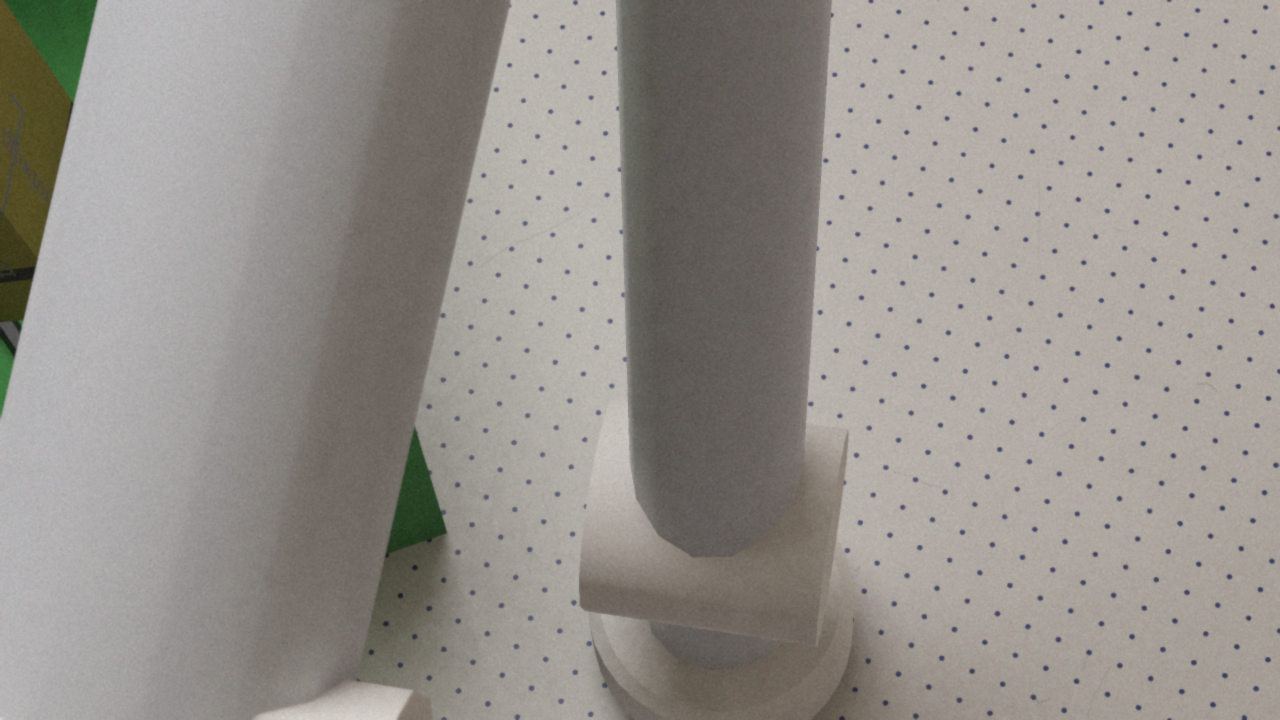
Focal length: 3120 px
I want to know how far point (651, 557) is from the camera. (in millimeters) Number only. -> 854
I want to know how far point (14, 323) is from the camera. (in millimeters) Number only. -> 1016
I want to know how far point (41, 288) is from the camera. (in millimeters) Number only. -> 357
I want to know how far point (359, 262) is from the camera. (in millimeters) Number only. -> 349
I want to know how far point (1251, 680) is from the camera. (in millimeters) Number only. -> 961
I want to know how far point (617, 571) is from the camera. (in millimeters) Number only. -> 858
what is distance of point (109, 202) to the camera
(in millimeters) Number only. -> 349
